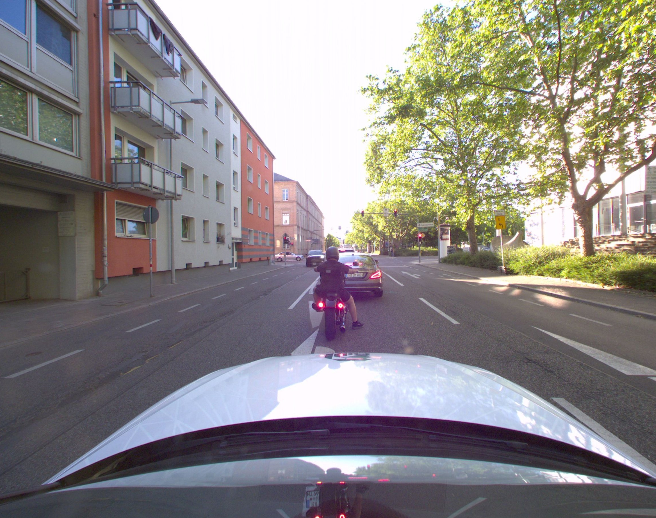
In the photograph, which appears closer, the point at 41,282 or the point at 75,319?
the point at 75,319

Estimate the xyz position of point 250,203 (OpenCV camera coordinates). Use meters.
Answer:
(-6.94, -4.97, 25.19)

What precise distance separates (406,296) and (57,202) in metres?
11.6

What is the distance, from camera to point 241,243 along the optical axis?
74.8ft

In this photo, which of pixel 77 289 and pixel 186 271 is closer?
pixel 77 289

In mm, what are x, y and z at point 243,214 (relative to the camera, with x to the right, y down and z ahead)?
(-6853, -3660, 22941)

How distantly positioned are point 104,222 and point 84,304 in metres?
2.86

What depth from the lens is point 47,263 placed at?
9.67 m

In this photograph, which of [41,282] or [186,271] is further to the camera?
[186,271]

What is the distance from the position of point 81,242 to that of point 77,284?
4.49 ft

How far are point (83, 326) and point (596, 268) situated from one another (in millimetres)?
15525

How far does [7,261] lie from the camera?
32.0 ft

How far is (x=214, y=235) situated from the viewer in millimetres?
18122

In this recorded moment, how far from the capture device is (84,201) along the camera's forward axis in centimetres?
960

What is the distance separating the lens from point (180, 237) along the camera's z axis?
14487 millimetres

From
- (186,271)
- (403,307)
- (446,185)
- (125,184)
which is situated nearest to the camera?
(403,307)

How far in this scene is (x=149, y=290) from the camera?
11.7 meters

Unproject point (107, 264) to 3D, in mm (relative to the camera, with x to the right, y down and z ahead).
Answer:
(-7619, 169, 10074)

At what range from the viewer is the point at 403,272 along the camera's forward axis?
17.6m

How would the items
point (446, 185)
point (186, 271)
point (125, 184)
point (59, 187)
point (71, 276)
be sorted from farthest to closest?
point (446, 185) → point (186, 271) → point (125, 184) → point (71, 276) → point (59, 187)

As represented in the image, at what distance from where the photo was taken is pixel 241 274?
18.8 m

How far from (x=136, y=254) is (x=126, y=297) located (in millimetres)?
2375

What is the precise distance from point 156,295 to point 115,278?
1869 mm
